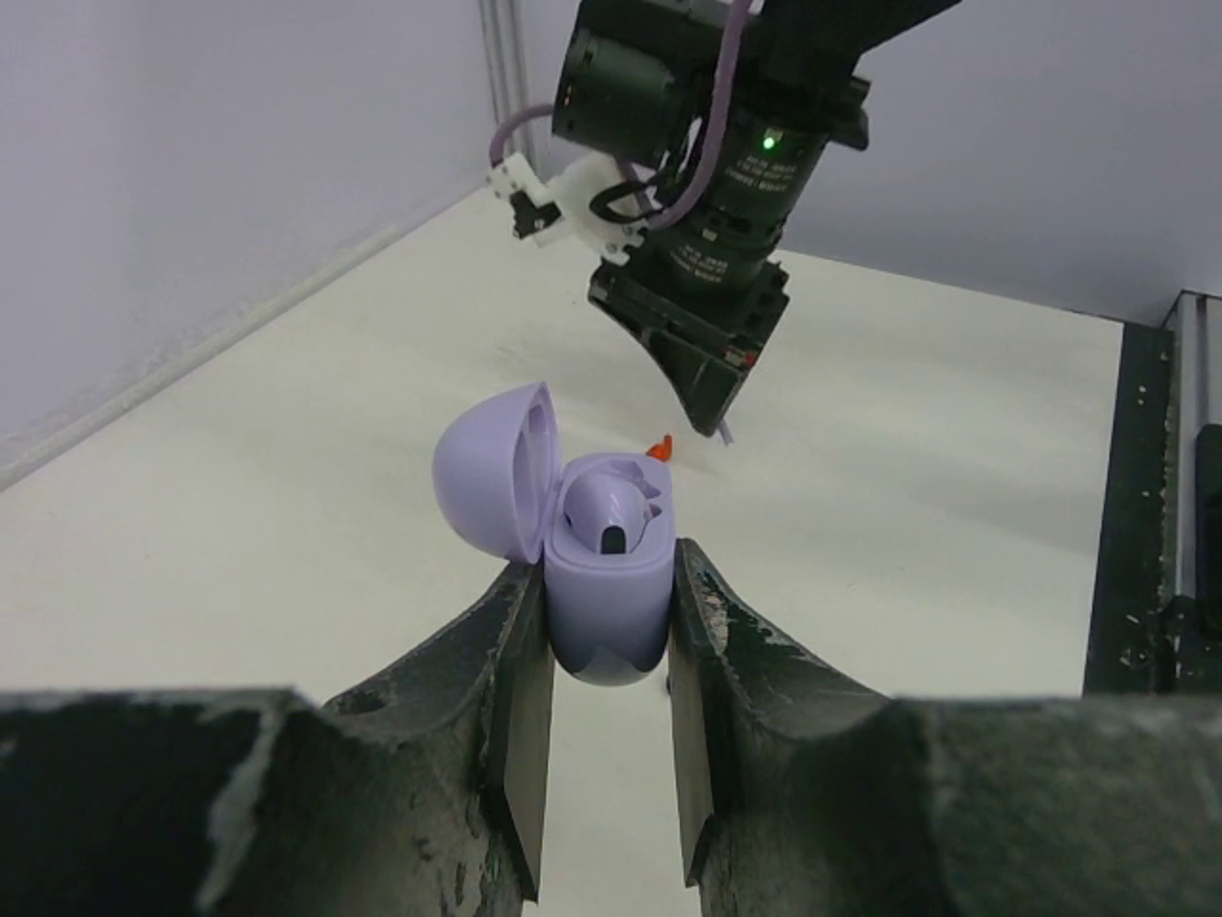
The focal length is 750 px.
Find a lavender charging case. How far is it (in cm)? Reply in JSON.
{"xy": [596, 516], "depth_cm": 11.2}
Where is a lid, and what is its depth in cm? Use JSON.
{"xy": [499, 453], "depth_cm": 11.4}
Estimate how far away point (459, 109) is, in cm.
84.4
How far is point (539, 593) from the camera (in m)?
0.12
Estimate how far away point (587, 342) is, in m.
0.65
